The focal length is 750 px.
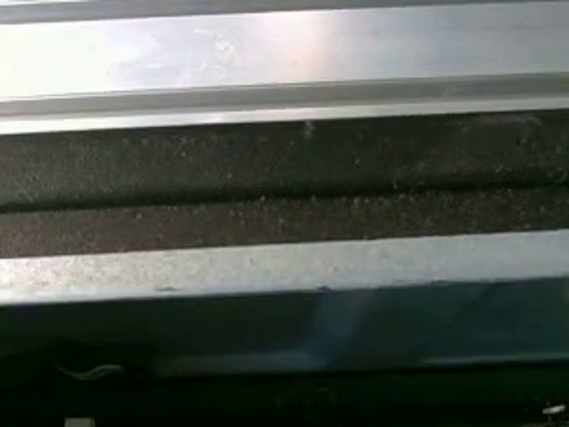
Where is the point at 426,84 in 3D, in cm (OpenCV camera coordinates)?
(5.1, -4.6, 27.7)

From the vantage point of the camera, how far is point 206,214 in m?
0.079

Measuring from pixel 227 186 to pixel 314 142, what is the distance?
0.010 metres

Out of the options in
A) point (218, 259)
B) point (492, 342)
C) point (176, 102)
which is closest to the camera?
point (218, 259)

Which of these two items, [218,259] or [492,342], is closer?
[218,259]

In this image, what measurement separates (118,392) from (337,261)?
152 mm

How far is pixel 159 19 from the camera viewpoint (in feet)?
0.931

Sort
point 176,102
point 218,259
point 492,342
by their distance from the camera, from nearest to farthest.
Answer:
point 218,259 → point 492,342 → point 176,102

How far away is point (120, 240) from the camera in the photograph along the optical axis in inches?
3.07

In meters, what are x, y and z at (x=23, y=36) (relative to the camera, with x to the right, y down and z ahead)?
(-0.097, -0.065, 0.281)

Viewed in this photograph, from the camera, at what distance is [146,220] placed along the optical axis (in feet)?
0.258

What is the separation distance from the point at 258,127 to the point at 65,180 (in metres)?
0.021

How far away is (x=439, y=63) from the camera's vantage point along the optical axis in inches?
11.01

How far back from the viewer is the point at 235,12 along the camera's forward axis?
0.285 meters

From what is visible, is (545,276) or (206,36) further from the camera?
(206,36)

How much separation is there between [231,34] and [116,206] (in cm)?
21.3

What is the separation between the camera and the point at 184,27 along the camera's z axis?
0.928 ft

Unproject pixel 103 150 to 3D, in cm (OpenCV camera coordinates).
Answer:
(-1.9, -0.7, 7.9)

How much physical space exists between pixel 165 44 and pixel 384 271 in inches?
8.67

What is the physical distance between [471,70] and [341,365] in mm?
127

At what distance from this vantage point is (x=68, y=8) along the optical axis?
0.936ft

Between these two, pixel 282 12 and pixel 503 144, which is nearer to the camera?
pixel 503 144

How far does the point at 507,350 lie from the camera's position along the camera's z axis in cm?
21.0
